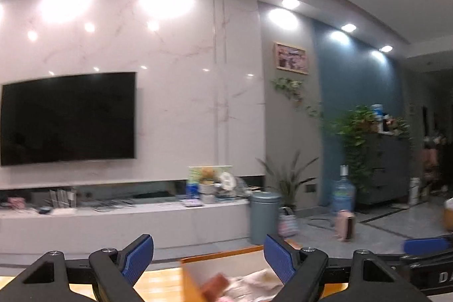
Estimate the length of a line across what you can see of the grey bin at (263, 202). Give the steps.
True size ≈ 21.2 cm
Edge pixels: (250, 218), (278, 218)
Size in the image = 278 - 250 = 28 px
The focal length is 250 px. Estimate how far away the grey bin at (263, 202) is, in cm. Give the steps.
Distance from the camera = focal length · true size / size in the image = 250 · 21.2 / 28 = 189.3 cm
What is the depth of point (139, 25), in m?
1.790
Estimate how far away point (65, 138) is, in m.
1.657
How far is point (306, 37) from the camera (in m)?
2.298
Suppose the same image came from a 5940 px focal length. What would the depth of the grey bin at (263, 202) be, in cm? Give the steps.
Distance from the camera = focal length · true size / size in the image = 5940 · 21.2 / 28 = 4497.4 cm
